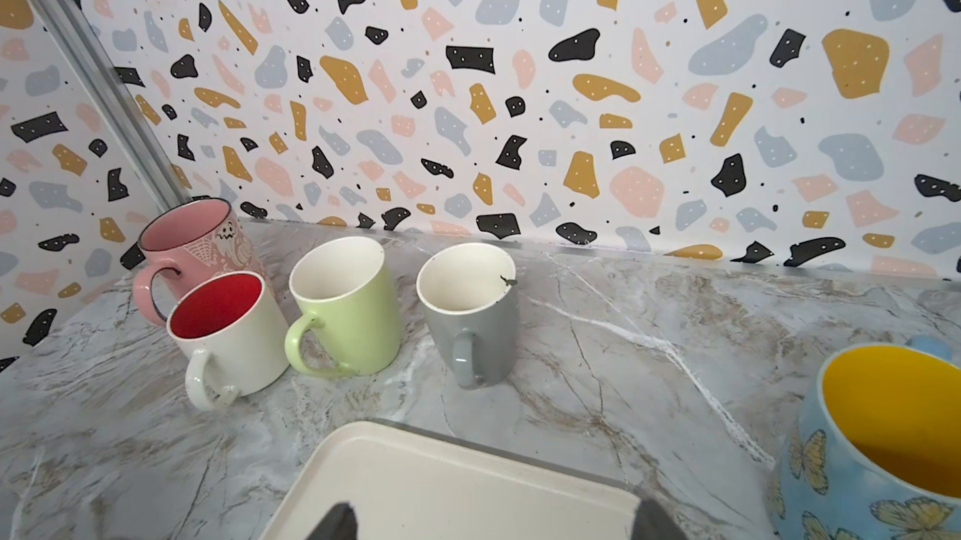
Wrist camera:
- If the arm is centered on the green mug located at (348,313) and needs to be centered on the butterfly mug located at (907,461), does it move left or right in the camera view?
= right
- For a narrow frame that holds only half the photo, left or right, which half should go in so the butterfly mug located at (907,461) is excluded?
= left
- Wedging a spacer between the pink mug located at (198,245) and the grey mug located at (466,276), should it be placed just right or left of the grey mug located at (466,276) in the image?
= left
- Should a hand pushing the pink mug located at (198,245) toward the gripper rest on its right side, camera's view?
= no
- Is the claim 'the butterfly mug located at (907,461) is nearer the camera than the grey mug located at (466,276)' false?
= no
- For the grey mug located at (466,276) and the butterfly mug located at (907,461) to be equally far from the camera by moving only the grey mug located at (466,276), should the grey mug located at (466,276) go away from the camera or toward the camera?
= toward the camera
